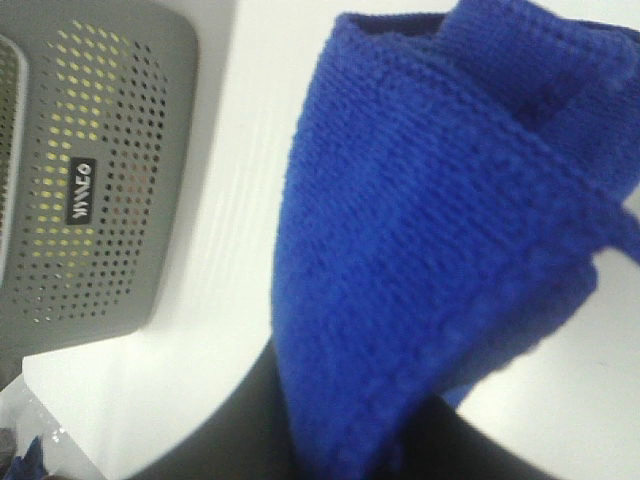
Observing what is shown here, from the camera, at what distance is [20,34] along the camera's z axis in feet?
1.09

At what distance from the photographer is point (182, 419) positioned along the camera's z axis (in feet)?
1.71

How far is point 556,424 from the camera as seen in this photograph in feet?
0.98

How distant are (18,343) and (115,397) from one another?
0.740 feet

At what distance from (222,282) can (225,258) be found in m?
0.02

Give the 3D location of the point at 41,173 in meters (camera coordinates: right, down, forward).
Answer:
(-0.206, -0.037, 0.374)

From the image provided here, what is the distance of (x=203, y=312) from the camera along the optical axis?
503mm

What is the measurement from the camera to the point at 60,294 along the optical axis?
1.400 feet

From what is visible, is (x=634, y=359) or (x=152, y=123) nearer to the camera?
(x=634, y=359)

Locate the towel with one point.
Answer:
(441, 230)

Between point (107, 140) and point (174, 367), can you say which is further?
point (174, 367)

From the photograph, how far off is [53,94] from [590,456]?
421 millimetres

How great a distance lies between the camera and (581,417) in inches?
11.49

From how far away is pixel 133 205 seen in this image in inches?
18.08

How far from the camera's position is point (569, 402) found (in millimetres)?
296

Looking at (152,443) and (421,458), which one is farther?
(152,443)

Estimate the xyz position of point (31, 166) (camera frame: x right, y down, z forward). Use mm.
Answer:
(-211, -41, 369)
